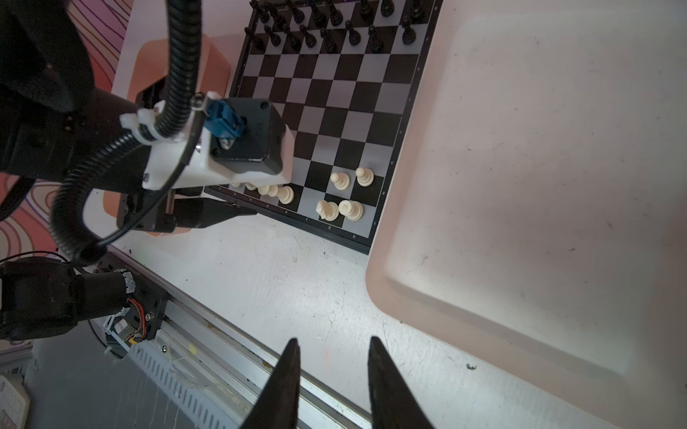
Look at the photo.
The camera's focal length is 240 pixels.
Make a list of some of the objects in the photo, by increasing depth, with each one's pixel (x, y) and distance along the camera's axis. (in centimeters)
- white plastic tray: [533, 225], 18.7 cm
- white chess piece: [353, 210], 20.9 cm
- white chess piece: [365, 176], 21.3 cm
- black chess piece: [409, 35], 22.2 cm
- white chess piece: [328, 211], 22.6 cm
- white chess piece: [341, 181], 23.1 cm
- black chess piece: [376, 43], 23.6 cm
- chessboard: [345, 83], 25.1 cm
- black chess piece: [336, 17], 25.7 cm
- black chess piece: [330, 47], 25.8 cm
- black chess piece: [320, 20], 27.0 cm

